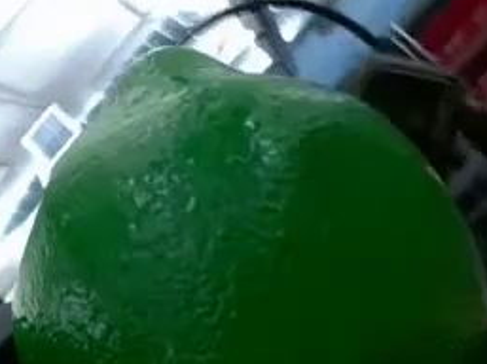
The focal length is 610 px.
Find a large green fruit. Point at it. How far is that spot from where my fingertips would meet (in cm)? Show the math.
Where the fingertips would meet: pixel (240, 312), depth ≈ 10.9 cm
Large green fruit: pixel (251, 308), depth ≈ 6.9 cm
Forward = object depth - fingertip depth = 6.9 - 10.9 = -4.0 cm
Right of the fingertips ≈ -0.3 cm
Down from the fingertips ≈ -0.7 cm
Distance = √(forward² + right² + down²) = √((-4.0)² + (-0.3)² + (-0.7)²) = 4.1 cm
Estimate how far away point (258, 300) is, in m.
0.069
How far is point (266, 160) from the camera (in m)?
0.070
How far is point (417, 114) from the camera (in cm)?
29.0
